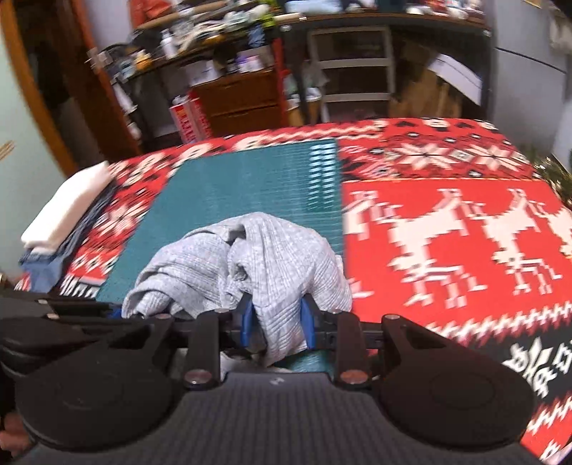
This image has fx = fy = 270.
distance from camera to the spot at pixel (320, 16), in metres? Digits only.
0.847
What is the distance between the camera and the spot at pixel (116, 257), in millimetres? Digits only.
347
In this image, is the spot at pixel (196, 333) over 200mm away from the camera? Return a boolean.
False
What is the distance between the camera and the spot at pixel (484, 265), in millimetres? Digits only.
204
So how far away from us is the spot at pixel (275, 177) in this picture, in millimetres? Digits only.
393
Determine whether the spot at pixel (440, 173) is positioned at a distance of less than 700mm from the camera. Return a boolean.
True
